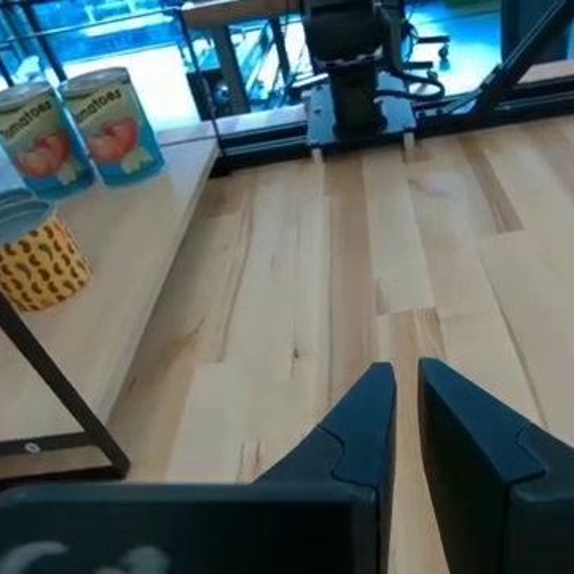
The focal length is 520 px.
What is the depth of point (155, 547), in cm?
3.6
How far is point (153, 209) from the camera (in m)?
0.47
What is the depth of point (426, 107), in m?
0.62
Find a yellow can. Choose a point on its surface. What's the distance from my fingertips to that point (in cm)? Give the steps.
Where the fingertips would meet: pixel (402, 382), depth ≈ 11.0 cm
Yellow can: pixel (21, 244), depth ≈ 34.9 cm
Ahead = object depth - fingertip depth = 34.9 - 11.0 = 23.9 cm
Right of the fingertips ≈ -23.7 cm
Down from the fingertips ≈ -5.1 cm
Distance = √(ahead² + right² + down²) = √(23.9² + (-23.7)² + (-5.1)²) = 34.0 cm
